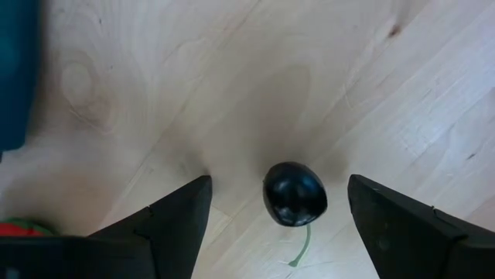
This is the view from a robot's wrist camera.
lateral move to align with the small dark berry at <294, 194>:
right by 0.7 cm
